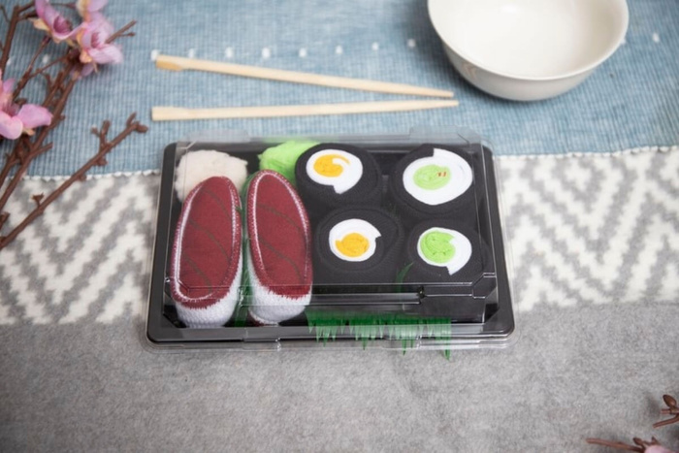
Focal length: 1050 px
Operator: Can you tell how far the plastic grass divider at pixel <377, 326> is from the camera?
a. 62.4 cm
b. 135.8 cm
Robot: a. 62.4 cm
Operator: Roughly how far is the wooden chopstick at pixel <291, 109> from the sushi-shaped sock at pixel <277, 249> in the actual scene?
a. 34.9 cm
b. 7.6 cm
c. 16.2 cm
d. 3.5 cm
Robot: c. 16.2 cm
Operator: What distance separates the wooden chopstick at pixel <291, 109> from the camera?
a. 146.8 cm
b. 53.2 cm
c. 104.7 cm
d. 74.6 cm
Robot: d. 74.6 cm
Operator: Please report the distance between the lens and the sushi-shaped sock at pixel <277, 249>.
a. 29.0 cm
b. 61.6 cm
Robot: b. 61.6 cm
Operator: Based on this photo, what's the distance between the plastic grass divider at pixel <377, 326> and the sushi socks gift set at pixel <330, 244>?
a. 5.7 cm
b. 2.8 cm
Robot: a. 5.7 cm
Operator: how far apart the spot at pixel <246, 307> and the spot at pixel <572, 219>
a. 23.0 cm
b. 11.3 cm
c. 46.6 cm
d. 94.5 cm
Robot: a. 23.0 cm
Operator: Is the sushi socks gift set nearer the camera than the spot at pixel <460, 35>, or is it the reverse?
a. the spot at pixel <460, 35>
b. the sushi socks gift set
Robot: b. the sushi socks gift set
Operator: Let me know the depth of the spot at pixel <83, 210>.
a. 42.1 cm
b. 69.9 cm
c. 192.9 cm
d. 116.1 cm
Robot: b. 69.9 cm
